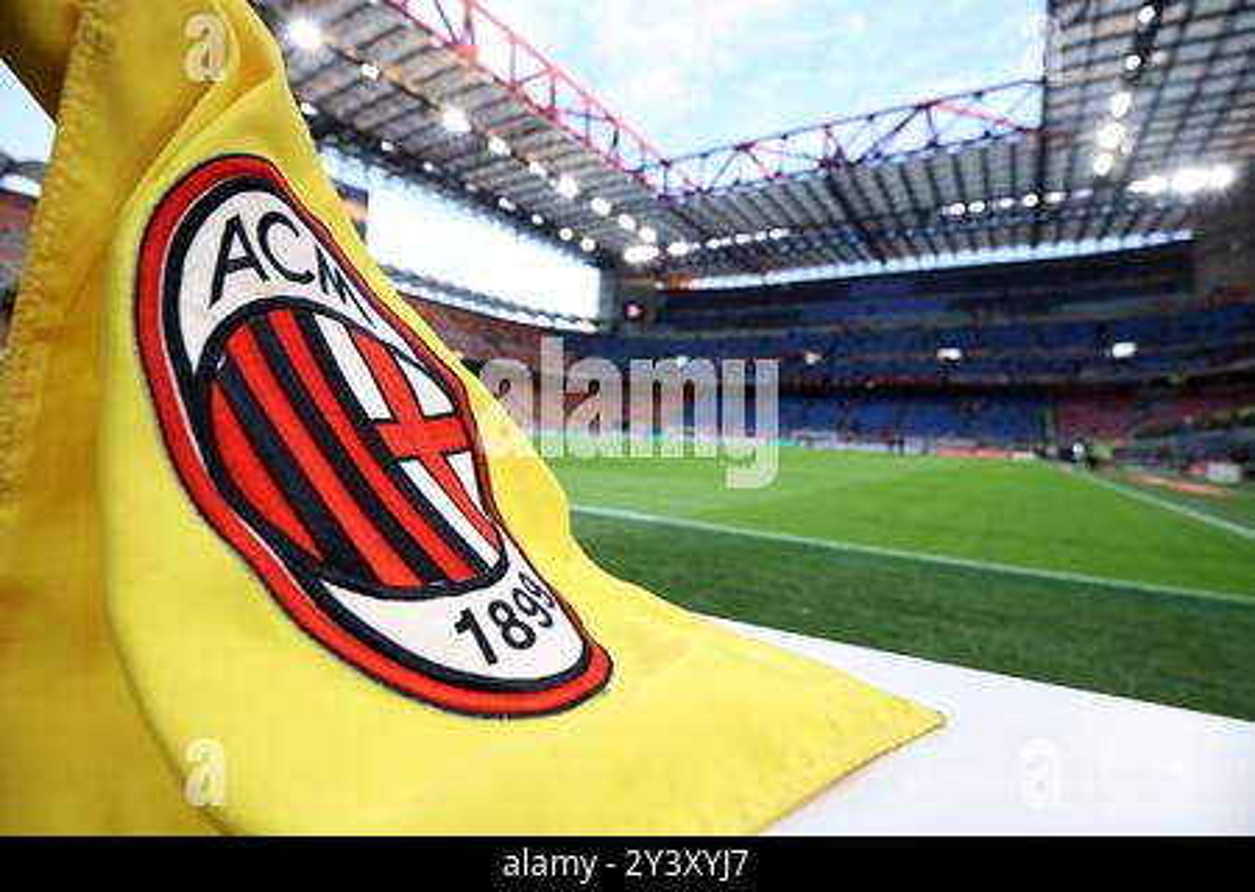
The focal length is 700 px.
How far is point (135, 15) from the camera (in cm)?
23.7
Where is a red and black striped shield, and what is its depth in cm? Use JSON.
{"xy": [344, 452], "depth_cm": 25.5}
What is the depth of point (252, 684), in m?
0.190
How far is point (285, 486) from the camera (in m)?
0.230
